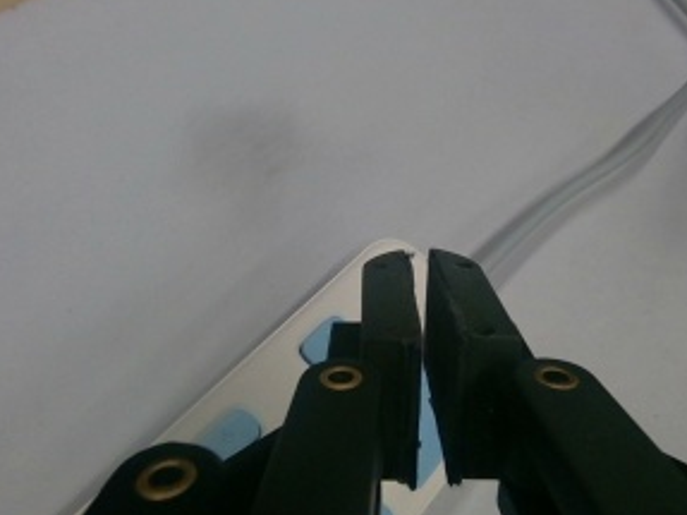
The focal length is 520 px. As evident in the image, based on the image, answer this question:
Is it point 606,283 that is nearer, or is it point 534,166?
point 606,283

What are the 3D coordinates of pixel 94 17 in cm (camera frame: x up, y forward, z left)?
(13.1, 28.9, 13.5)

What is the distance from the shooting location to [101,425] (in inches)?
7.10

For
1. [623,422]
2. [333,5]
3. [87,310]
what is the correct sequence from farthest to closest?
[333,5], [87,310], [623,422]

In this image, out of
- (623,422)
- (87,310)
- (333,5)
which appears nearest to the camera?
(623,422)

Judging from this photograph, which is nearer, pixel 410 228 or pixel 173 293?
pixel 173 293

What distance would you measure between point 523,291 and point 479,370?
0.16m

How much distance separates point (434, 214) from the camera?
0.789 ft

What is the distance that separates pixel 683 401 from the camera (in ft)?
0.66

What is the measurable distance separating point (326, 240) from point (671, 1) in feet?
1.07

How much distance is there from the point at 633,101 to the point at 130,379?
302 mm

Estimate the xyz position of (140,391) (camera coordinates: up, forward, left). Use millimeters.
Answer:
(-48, 187, 72)

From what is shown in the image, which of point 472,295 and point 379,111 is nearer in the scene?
point 472,295

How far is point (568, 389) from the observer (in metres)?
0.07

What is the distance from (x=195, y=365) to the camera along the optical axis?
0.19 meters

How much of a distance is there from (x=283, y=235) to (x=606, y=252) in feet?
0.49

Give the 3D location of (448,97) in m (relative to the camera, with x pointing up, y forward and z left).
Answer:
(0.088, 0.284, -0.058)

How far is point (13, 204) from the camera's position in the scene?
22.3 cm

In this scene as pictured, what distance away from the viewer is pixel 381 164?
254 mm

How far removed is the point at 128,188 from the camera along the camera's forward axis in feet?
0.76

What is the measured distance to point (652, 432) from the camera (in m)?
0.19

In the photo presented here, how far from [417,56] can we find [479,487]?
9.10 inches

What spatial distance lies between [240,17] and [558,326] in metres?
0.24
